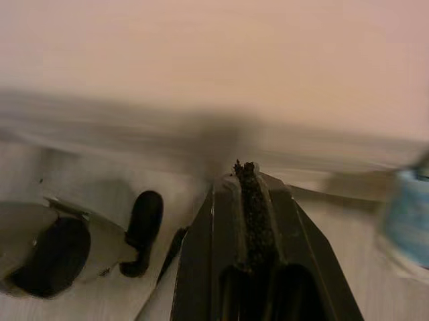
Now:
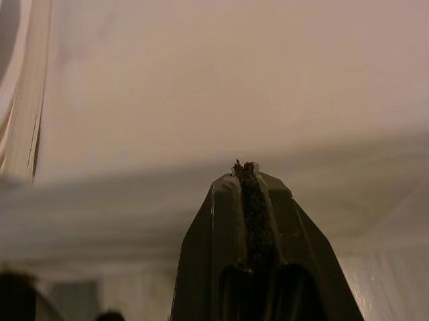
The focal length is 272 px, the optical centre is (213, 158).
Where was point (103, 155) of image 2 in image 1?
out of view
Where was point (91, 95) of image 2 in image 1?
out of view
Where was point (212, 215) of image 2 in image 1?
on the gripper
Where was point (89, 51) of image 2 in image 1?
out of view
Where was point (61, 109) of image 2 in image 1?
out of view
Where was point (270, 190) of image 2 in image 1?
on the gripper
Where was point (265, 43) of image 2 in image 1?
out of view
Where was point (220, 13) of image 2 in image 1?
out of view
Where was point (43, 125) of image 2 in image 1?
out of view
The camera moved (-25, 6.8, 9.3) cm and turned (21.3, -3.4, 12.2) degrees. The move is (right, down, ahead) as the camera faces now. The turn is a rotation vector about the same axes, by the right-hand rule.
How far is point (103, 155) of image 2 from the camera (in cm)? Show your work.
In image 1: out of view, so can't triangulate
Depth: about 15.5 cm
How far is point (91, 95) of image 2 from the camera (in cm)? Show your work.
In image 1: out of view, so can't triangulate
Depth: about 17.3 cm
